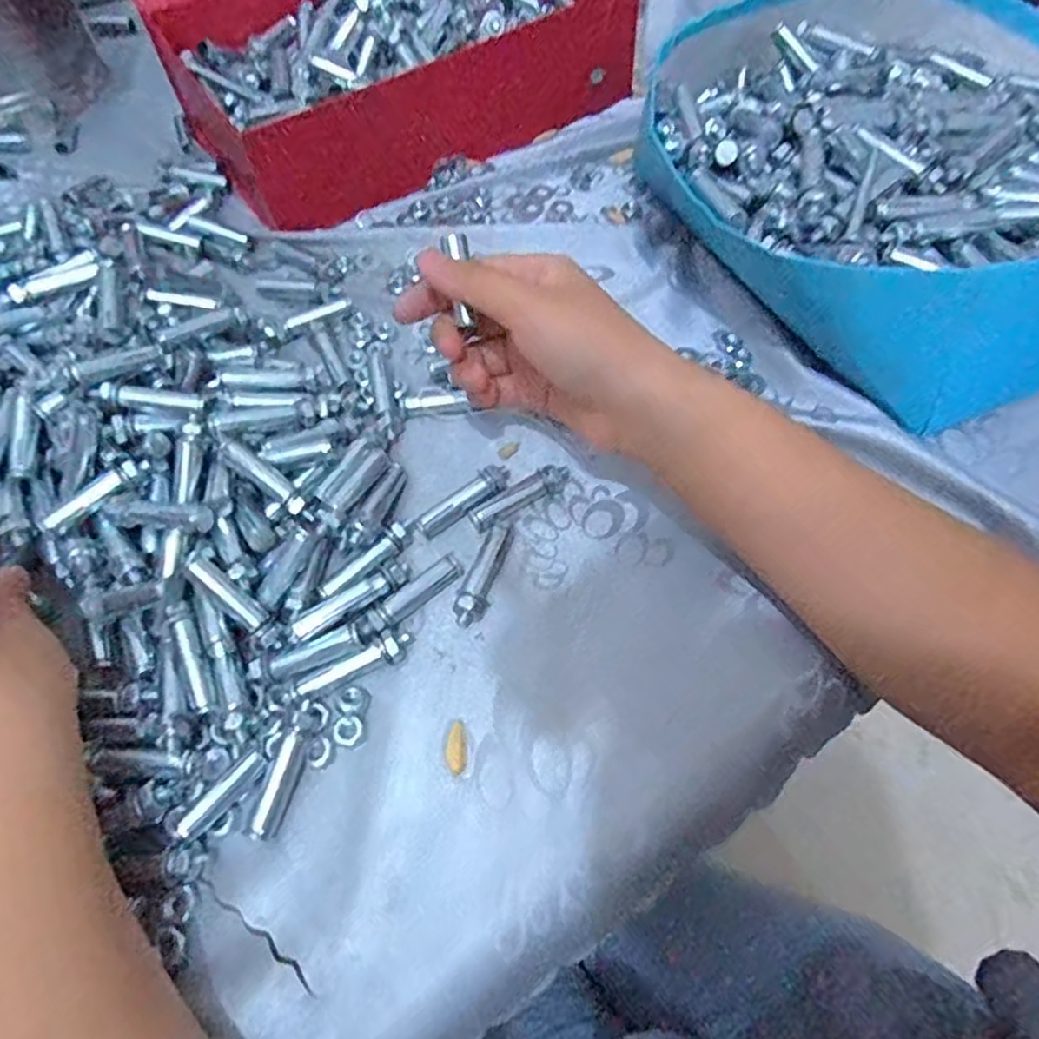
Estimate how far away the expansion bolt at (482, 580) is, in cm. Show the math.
Edges: (502, 520), (462, 627)
True span ~ 5.5 cm
Span in the image = sqrt((502 - 462)**2 + (627 - 520)**2) = 114 px
Focal length ~ 680 px
Depth = focal length * true span / span in the image = 680 * 5.5 / 114 = 32.8 cm
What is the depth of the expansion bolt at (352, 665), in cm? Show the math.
Edges: (296, 698), (411, 637)
True span ~ 5.8 cm
Span in the image = sqrt((411 - 296)**2 + (698 - 637)**2) = 130 px
Depth = focal length * true span / span in the image = 680 * 5.8 / 130 = 30.3 cm
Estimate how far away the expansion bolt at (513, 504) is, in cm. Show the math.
Edges: (471, 523), (567, 471)
True span ~ 5.5 cm
Span in the image = sqrt((567 - 471)**2 + (523 - 471)**2) = 109 px
Depth = focal length * true span / span in the image = 680 * 5.5 / 109 = 34.3 cm
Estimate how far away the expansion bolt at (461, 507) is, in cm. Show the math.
Edges: (418, 533), (506, 470)
True span ~ 5.5 cm
Span in the image = sqrt((506 - 418)**2 + (533 - 470)**2) = 108 px
Depth = focal length * true span / span in the image = 680 * 5.5 / 108 = 34.6 cm
